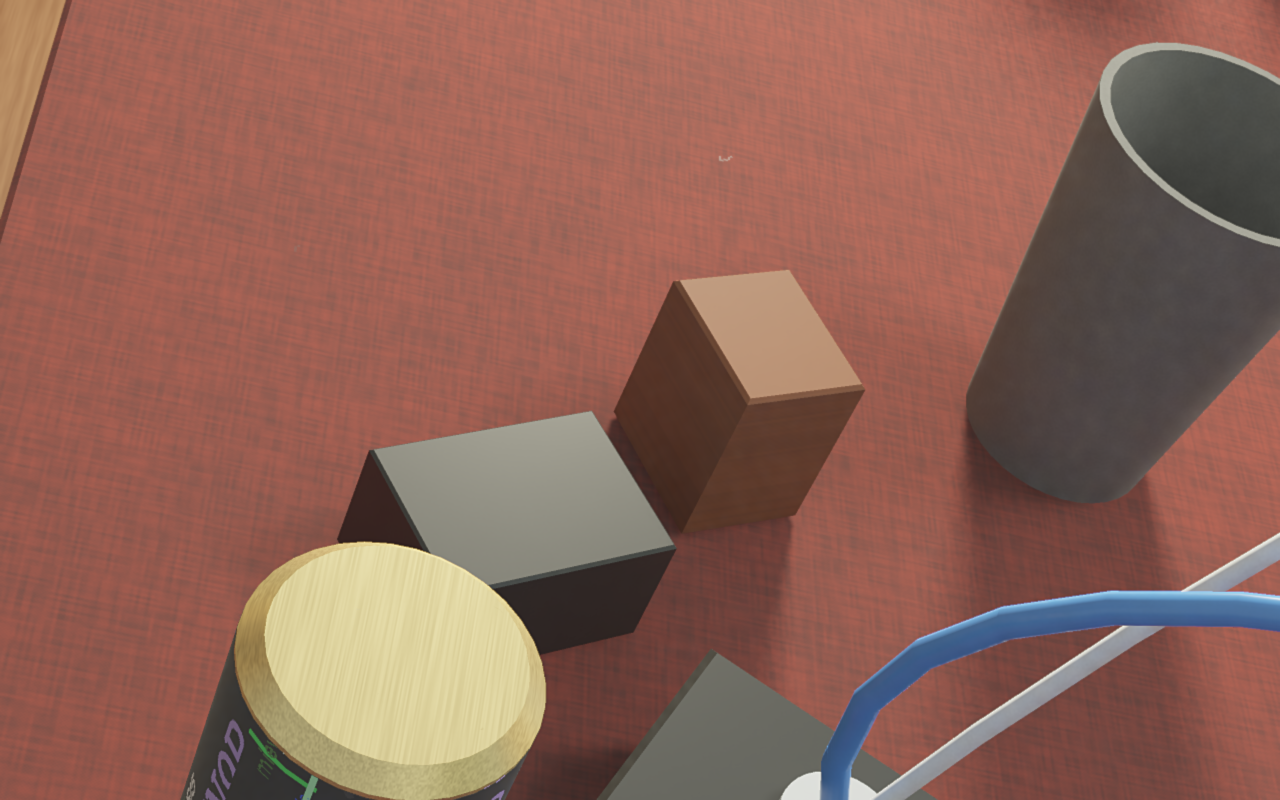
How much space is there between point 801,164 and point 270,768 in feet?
1.345

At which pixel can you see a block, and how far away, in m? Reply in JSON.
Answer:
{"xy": [736, 399], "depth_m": 0.588}

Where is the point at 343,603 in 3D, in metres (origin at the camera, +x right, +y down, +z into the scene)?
(-0.049, 0.034, 0.392)

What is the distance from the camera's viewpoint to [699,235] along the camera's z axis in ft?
2.322

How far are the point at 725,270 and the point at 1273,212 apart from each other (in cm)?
15.8

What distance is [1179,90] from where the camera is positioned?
65.5cm

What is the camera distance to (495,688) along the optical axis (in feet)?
1.280

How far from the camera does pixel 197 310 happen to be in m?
0.619

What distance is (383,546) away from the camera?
0.403 metres

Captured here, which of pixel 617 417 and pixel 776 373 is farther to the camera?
pixel 617 417

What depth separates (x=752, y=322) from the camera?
1.984ft

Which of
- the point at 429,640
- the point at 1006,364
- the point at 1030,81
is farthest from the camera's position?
the point at 1030,81

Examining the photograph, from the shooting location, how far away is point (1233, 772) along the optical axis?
62.4 cm

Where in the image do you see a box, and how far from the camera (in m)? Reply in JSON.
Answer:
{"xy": [524, 522], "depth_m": 0.555}

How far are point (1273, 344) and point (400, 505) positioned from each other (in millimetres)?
343

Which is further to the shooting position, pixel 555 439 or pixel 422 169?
pixel 422 169

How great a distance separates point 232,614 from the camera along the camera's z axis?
0.554 metres

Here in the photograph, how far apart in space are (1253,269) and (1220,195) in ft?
0.246

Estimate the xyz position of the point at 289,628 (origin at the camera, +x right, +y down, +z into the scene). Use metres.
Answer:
(-0.057, 0.037, 0.385)
